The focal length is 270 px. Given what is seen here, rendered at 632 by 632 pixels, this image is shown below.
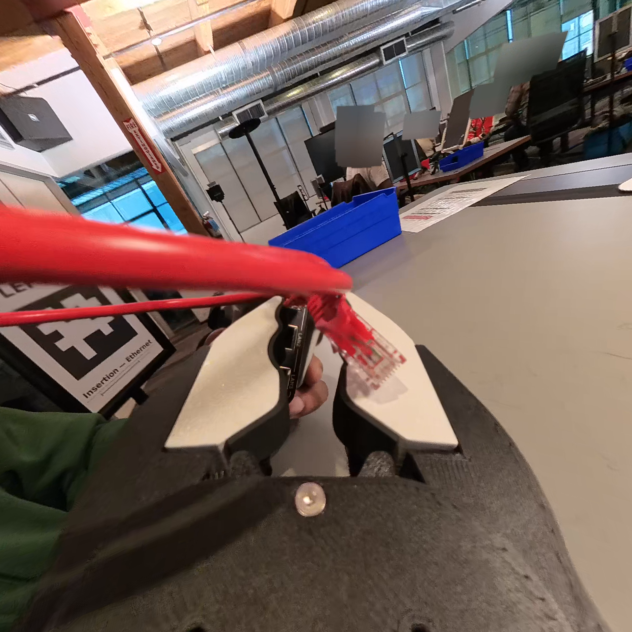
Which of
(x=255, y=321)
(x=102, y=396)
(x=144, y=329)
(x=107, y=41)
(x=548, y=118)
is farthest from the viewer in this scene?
(x=107, y=41)

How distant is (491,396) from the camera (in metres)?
0.194

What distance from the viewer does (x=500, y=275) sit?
318mm

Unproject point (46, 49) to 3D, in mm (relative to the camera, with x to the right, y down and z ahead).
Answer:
(-2786, -2756, 2742)

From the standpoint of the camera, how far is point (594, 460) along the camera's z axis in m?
0.140

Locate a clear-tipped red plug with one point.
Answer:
(362, 345)

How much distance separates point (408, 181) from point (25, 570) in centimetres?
236.0

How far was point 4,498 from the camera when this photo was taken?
25.1 centimetres

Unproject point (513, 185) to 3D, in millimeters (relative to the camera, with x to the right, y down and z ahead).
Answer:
(427, -282, 572)

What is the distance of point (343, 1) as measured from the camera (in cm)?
382.9

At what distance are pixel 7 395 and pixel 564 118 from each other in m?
5.356

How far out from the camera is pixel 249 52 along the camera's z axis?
3.727 metres

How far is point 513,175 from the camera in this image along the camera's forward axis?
0.635 metres

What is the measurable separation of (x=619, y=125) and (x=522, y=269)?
13.462ft

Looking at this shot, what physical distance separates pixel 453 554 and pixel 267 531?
3.1cm

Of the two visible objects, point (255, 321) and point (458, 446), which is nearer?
point (458, 446)

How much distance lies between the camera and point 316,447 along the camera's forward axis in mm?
221

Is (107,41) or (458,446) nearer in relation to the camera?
(458,446)
